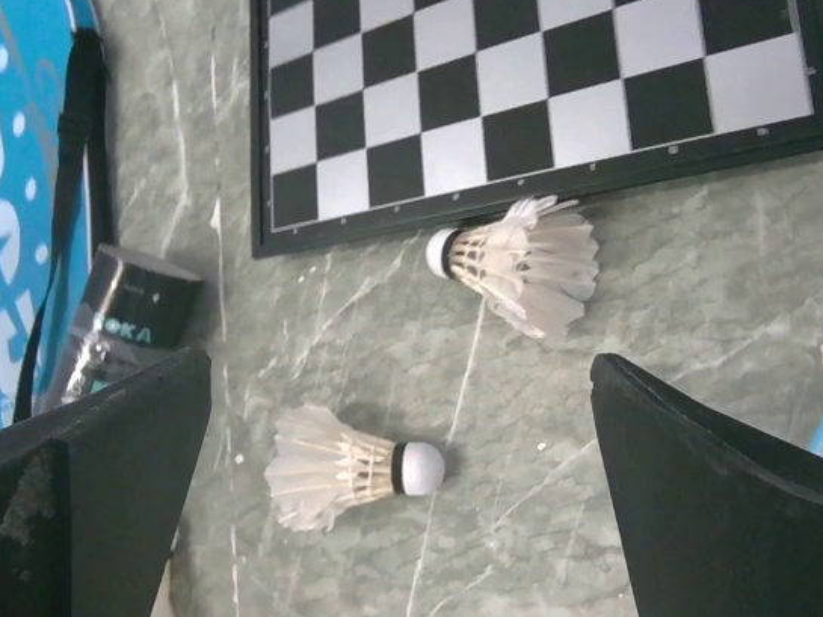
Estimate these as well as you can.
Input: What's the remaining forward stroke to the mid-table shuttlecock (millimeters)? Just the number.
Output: 59
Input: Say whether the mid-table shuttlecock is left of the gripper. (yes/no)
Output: Yes
